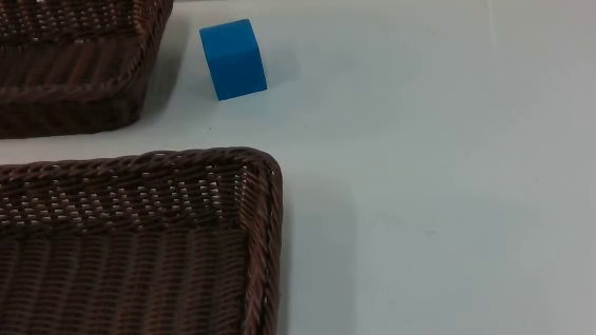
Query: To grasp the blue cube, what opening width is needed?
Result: Roughly 4.9cm.
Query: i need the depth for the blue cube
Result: Roughly 58.9cm.
